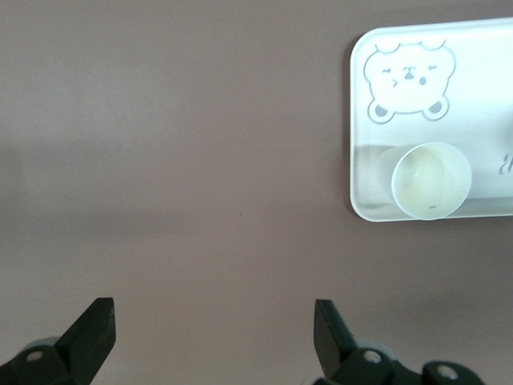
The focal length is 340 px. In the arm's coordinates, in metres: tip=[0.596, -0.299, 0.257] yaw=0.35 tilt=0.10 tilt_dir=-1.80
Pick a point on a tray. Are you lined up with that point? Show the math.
Tray: at (428, 83)
Going straight down, the gripper lands at: (238, 202)
Gap right in the image ≈ 0.221 m
Gap up in the image ≈ 0.139 m
Image right, in the arm's axes = (cos(yaw), sin(yaw)) = (cos(0.35), sin(0.35)) = (0.939, 0.343)
Image up, in the arm's axes = (-sin(yaw), cos(yaw)) = (-0.343, 0.939)
Move = gap right × image right + gap up × image up = 0.221 × (0.939, 0.343) + 0.139 × (-0.343, 0.939) = (0.160, 0.206) m
Target = tip + move = (0.596, -0.299) + (0.160, 0.206) = (0.756, -0.093) m
Distance to move = √(0.160² + 0.206²) = 0.261 m
Lined up (within 0.02 m)? 0.261 ≥ 0.02, so no
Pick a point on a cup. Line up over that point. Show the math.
Cup: at (426, 176)
Going straight down, the gripper lands at: (238, 202)
Gap right in the image ≈ 0.211 m
Gap up in the image ≈ 0.036 m
Image right, in the arm's axes = (cos(yaw), sin(yaw)) = (cos(0.35), sin(0.35)) = (0.939, 0.343)
Image up, in the arm's axes = (-sin(yaw), cos(yaw)) = (-0.343, 0.939)
Move = gap right × image right + gap up × image up = 0.211 × (0.939, 0.343) + 0.036 × (-0.343, 0.939) = (0.186, 0.106) m
Target = tip + move = (0.596, -0.299) + (0.186, 0.106) = (0.782, -0.193) m
Distance to move = √(0.186² + 0.106²) = 0.214 m
Lined up before the move (within 0.02 m)? 0.214 ≥ 0.02, so no
